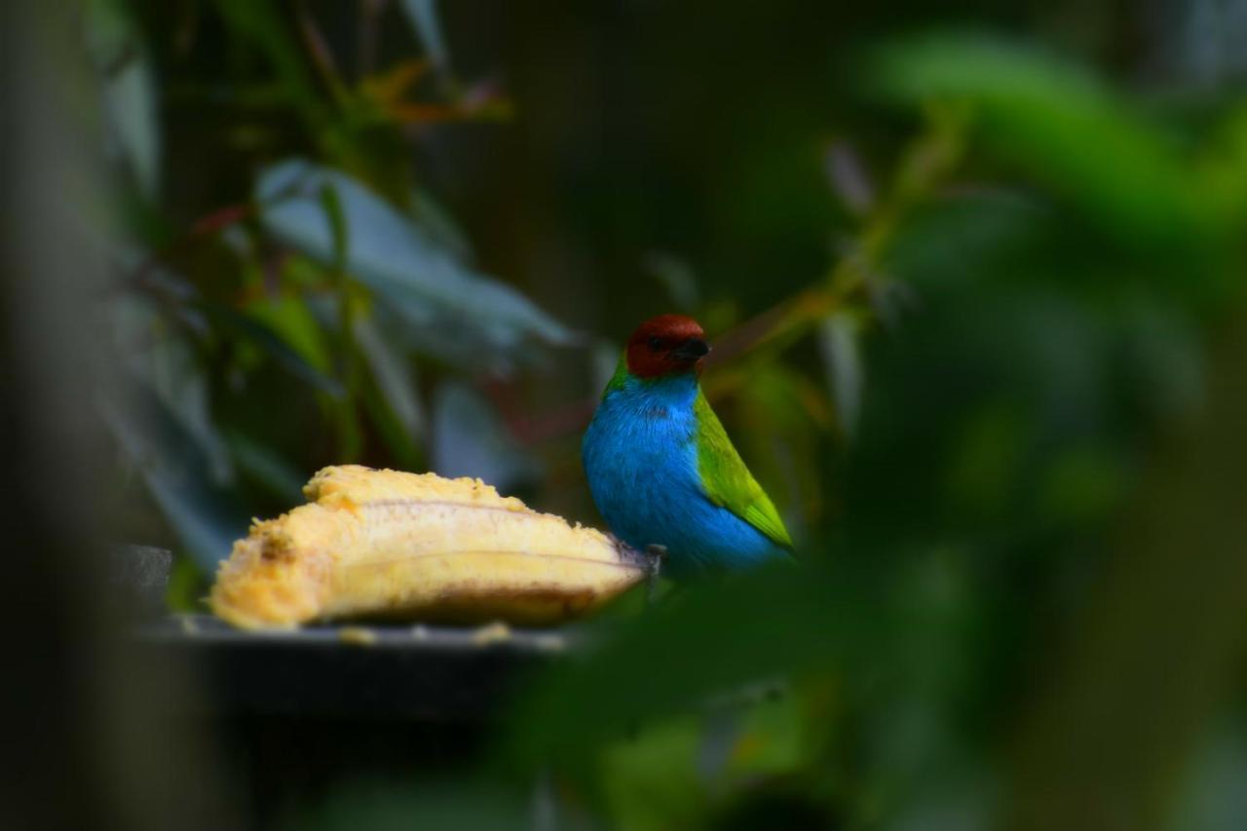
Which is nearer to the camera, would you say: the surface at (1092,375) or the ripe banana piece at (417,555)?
the surface at (1092,375)
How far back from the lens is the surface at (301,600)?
~75.4cm
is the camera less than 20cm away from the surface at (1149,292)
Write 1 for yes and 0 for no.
0
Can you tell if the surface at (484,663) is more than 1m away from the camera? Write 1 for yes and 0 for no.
0
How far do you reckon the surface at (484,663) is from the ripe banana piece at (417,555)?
~14.1cm
